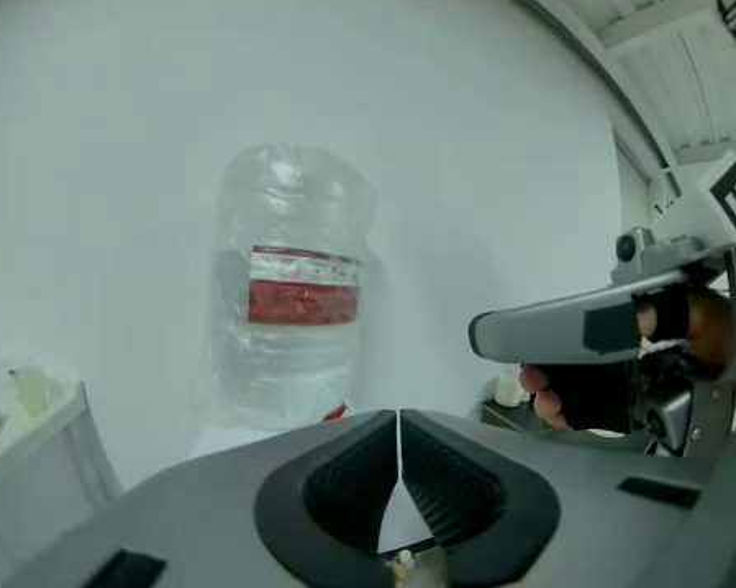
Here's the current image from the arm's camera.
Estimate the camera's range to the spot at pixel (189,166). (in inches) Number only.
18.0
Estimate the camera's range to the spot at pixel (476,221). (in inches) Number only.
26.5
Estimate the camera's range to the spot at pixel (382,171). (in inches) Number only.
23.0
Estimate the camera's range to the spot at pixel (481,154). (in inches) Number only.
26.2
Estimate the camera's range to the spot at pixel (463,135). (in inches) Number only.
25.4
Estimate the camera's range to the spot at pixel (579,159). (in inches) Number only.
32.4
